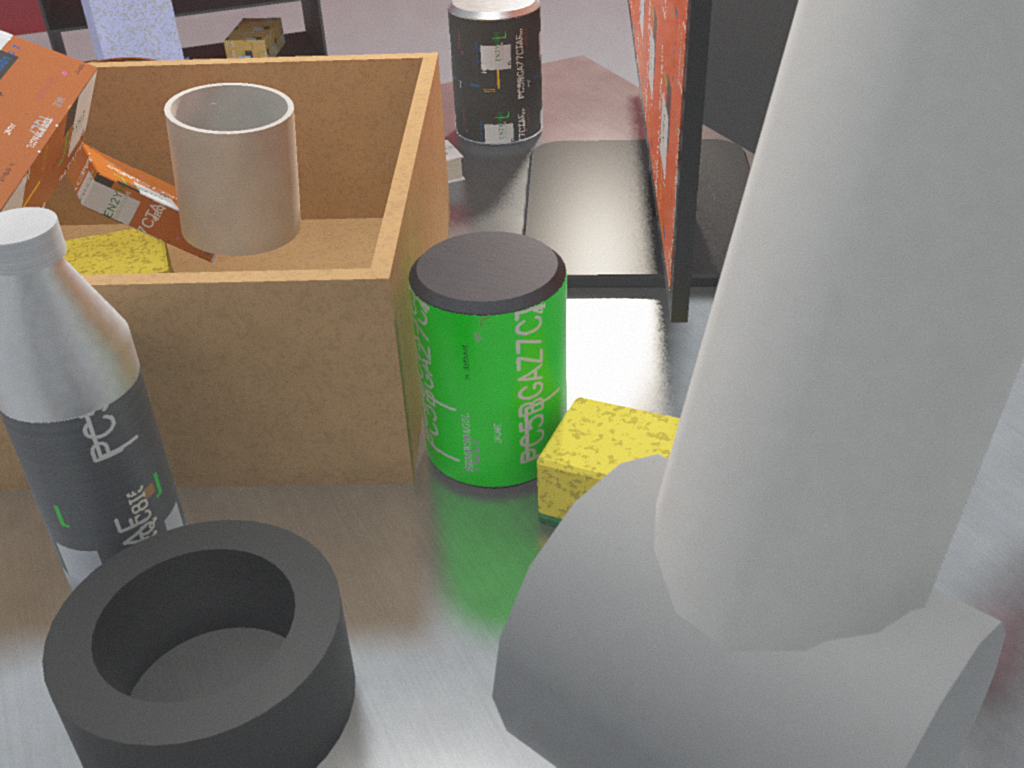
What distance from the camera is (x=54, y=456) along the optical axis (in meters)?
0.420

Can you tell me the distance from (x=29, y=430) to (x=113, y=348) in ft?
0.151

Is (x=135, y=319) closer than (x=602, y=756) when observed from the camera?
No

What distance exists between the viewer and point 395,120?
723mm

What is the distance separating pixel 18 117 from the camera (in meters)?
0.571

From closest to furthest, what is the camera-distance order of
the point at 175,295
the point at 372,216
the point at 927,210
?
the point at 927,210, the point at 175,295, the point at 372,216

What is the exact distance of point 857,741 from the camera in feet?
0.673

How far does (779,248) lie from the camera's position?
20.5 centimetres

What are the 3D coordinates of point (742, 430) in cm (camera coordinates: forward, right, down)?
(21.4, 4.7, 0.9)

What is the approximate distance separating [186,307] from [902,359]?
354 millimetres

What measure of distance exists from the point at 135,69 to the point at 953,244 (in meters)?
0.642

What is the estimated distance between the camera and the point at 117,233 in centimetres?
68.2

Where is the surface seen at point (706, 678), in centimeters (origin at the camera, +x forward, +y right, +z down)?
(22.2, 4.1, 6.2)

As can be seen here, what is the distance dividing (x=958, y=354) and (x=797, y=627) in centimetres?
6.4

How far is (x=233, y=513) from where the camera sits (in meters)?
0.519

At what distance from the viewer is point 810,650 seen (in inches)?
8.55

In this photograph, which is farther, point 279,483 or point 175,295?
point 279,483
